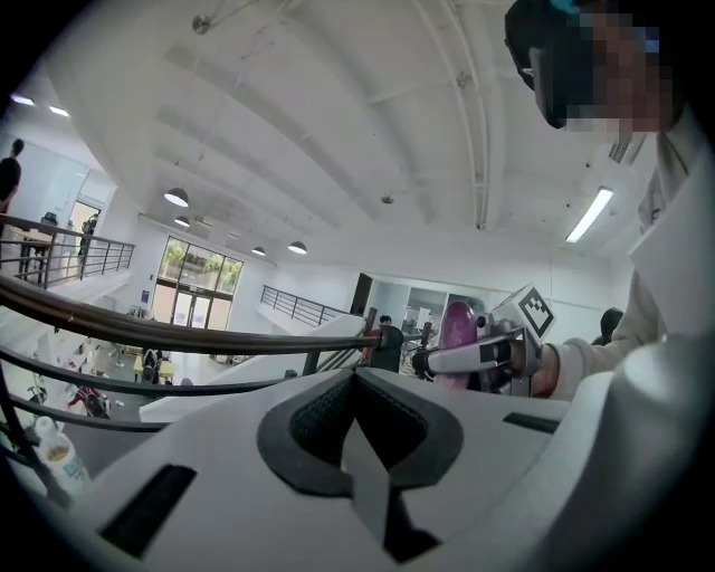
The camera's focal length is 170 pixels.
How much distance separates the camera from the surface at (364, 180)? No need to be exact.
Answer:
Its depth is about 3.4 m.
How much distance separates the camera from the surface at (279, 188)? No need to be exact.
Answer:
Its depth is about 3.9 m.
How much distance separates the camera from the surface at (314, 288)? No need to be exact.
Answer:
Its depth is about 5.8 m.
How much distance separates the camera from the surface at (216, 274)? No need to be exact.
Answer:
Its depth is about 5.7 m.
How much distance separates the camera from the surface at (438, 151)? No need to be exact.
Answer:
Its depth is about 2.1 m.
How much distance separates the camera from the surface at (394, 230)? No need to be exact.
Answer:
Its depth is about 4.5 m.
